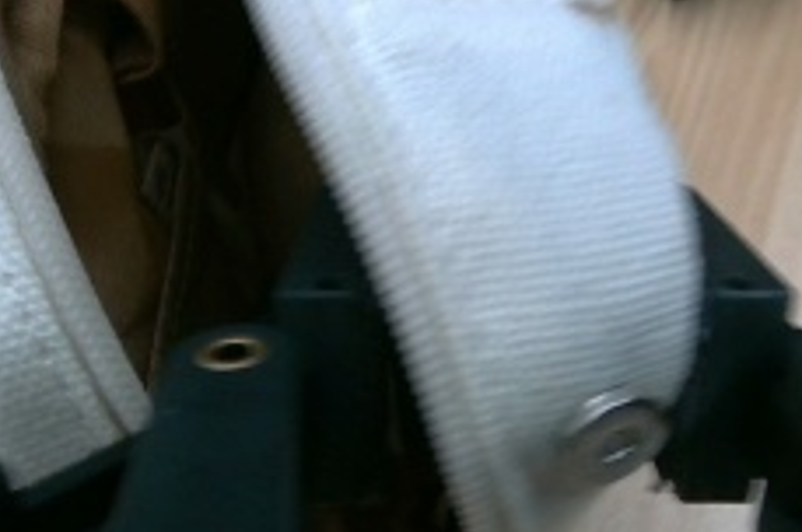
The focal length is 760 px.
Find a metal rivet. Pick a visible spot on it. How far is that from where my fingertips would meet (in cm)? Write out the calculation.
Where the fingertips would meet: pixel (482, 219), depth ≈ 10.8 cm
Metal rivet: pixel (621, 432), depth ≈ 7.6 cm
Forward = object depth - fingertip depth = 7.6 - 10.8 = -3.2 cm
Right of the fingertips ≈ 1.3 cm
Down from the fingertips ≈ 2.3 cm
Total distance = √(forward² + right² + down²) = √((-3.2)² + 1.3² + 2.3²) = 4.1 cm
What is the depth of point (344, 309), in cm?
7.5
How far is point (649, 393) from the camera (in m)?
0.077
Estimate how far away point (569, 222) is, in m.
0.073
